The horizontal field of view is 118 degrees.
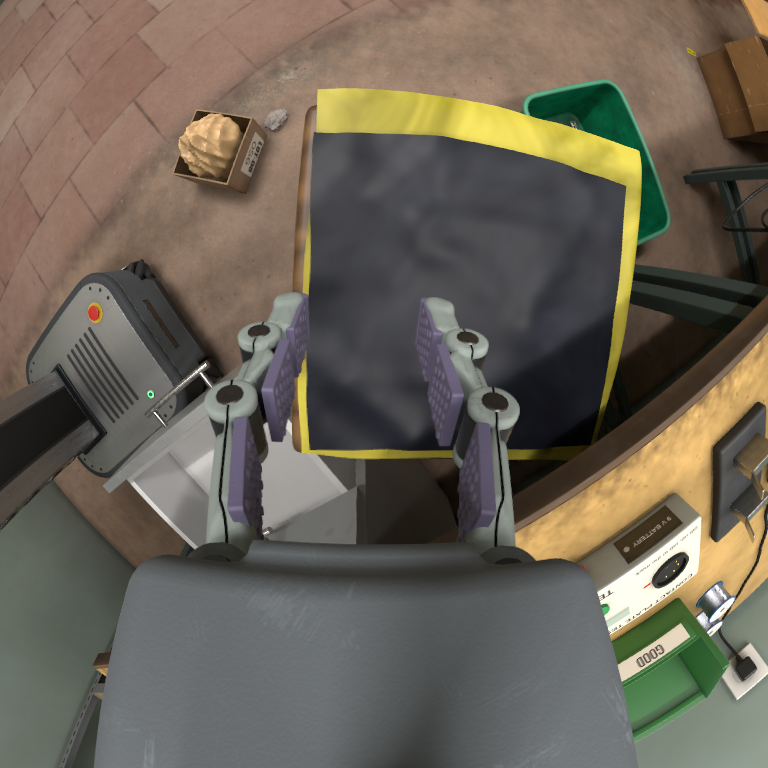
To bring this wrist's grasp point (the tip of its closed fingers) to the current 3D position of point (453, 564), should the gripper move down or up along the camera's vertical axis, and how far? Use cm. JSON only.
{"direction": "down", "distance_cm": 4.4}

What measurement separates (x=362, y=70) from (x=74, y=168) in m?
0.90

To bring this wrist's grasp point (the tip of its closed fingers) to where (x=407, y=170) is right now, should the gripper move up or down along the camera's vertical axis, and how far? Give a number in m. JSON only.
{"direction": "up", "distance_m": 0.175}

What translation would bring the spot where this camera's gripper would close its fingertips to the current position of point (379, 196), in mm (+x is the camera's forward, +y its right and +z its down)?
(164, 4, -151)

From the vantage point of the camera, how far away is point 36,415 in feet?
1.83

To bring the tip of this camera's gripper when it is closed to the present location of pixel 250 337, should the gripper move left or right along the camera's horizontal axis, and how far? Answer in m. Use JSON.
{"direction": "left", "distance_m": 0.035}

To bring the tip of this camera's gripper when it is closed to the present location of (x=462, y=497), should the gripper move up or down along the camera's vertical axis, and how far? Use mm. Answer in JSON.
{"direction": "down", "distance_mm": 46}

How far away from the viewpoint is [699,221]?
865 millimetres

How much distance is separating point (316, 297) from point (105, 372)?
2.241 ft

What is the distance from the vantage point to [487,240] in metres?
0.32

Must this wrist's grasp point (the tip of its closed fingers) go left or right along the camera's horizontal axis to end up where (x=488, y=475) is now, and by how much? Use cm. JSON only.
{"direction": "right", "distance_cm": 3.2}

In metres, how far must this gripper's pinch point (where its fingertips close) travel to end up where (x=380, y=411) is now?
0.24

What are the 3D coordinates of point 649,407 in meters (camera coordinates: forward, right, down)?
(0.235, 0.204, 0.018)

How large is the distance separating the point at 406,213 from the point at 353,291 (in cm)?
8.7

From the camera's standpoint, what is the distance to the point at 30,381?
0.68 meters

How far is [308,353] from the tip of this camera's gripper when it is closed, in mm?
218

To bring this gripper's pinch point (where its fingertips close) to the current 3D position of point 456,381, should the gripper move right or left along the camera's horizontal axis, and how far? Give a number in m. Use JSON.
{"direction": "right", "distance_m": 0.029}

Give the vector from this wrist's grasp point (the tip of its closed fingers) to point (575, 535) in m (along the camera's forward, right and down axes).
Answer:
(0.104, 0.155, 0.132)

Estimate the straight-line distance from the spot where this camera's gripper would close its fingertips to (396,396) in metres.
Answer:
0.23

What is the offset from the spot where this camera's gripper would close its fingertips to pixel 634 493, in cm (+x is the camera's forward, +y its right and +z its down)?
(9.6, 20.2, 10.1)
